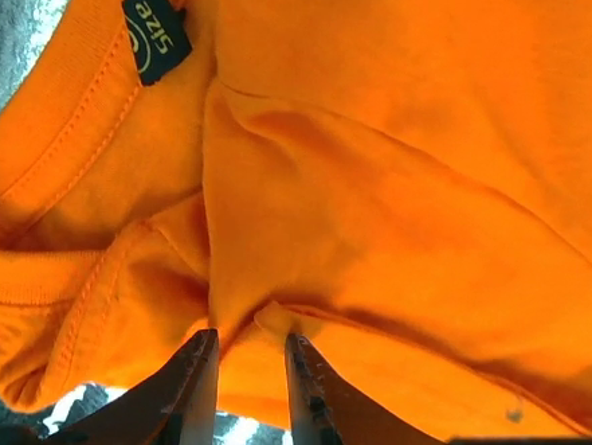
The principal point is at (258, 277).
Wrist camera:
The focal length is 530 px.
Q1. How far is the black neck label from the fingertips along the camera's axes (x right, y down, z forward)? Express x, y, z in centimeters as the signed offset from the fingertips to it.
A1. (-1.9, -7.0, -4.3)

